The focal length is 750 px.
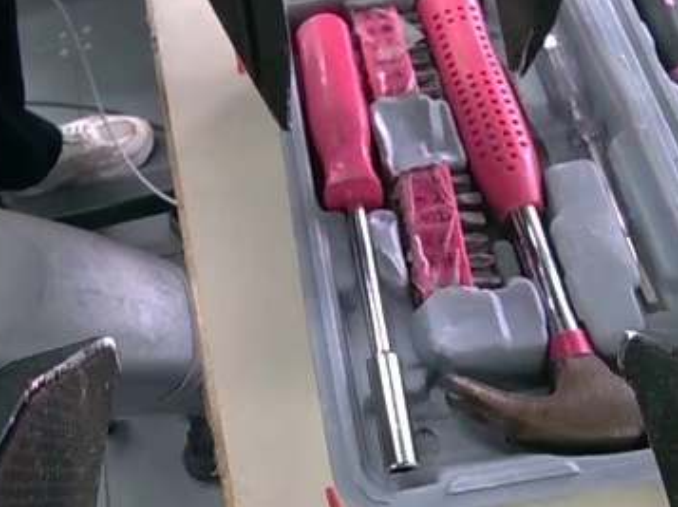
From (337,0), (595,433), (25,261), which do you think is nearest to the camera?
(595,433)

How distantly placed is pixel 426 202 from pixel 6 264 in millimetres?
209

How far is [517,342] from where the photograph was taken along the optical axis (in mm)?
215

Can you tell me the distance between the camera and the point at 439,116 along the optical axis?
0.845ft

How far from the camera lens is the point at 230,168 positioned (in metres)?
0.283

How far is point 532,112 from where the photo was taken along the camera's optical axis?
0.852 feet

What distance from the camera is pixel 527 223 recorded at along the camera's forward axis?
0.233 meters

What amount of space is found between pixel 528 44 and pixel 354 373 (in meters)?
0.108

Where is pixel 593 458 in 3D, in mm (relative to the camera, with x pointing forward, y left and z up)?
(193, -67, -54)

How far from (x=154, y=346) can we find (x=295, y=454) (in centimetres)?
21.4

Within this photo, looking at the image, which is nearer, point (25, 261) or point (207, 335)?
point (207, 335)

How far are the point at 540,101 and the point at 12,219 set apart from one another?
0.250 m

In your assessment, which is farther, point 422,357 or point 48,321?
point 48,321

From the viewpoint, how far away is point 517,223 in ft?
0.770

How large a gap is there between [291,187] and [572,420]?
4.41 inches

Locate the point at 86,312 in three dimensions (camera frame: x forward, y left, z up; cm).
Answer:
(37.3, 12.8, -3.0)

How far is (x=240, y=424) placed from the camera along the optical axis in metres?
0.232

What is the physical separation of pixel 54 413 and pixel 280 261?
0.598ft

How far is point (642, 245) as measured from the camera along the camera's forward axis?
225 millimetres

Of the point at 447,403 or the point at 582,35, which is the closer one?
the point at 447,403

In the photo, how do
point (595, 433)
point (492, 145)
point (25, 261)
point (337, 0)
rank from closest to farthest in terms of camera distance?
point (595, 433) < point (492, 145) < point (337, 0) < point (25, 261)

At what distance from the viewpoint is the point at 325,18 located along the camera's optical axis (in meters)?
0.279

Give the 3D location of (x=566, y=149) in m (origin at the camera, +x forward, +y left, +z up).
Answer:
(0.251, -0.076, 0.034)
